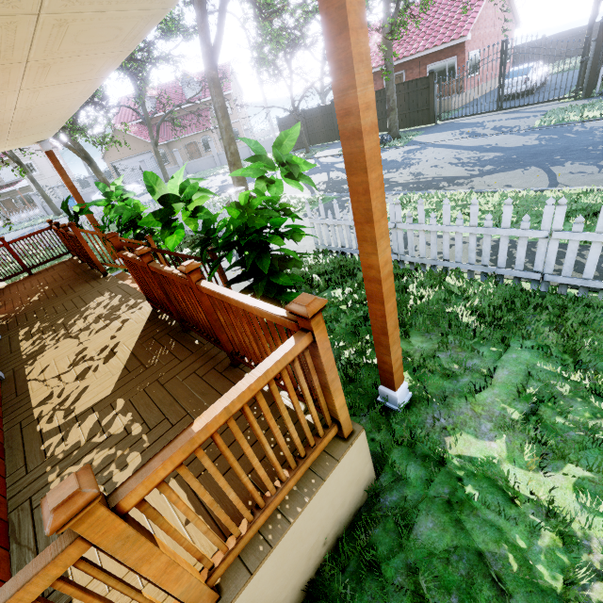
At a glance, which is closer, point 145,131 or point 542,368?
point 542,368

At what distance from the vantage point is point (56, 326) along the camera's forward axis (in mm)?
4789

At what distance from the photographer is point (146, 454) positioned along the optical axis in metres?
2.30

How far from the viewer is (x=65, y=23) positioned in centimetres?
222

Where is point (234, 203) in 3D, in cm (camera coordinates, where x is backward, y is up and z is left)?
(-368, 119, 82)

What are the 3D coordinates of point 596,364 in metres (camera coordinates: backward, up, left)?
(-2.75, -0.57, -2.69)

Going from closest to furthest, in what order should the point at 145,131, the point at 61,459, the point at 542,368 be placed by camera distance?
1. the point at 61,459
2. the point at 542,368
3. the point at 145,131

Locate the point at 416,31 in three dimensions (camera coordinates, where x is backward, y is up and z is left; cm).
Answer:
(-2128, 1905, -815)

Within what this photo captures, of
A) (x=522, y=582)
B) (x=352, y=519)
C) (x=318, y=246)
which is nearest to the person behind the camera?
(x=522, y=582)

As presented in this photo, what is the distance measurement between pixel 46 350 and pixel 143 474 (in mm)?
4272

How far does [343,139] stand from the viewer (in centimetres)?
180

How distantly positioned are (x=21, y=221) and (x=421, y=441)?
4560 cm

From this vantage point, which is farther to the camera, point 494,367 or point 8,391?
point 8,391

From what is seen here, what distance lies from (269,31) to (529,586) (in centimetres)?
1744

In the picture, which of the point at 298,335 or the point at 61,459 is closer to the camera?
the point at 298,335

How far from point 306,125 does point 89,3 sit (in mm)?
24536

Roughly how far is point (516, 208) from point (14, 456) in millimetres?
8349

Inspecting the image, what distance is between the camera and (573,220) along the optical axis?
5.20m

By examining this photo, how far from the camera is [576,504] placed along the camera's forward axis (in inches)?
80.1

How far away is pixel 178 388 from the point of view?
2834mm

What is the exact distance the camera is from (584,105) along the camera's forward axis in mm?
11984

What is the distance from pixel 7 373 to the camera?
154 inches

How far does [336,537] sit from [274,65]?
859 inches
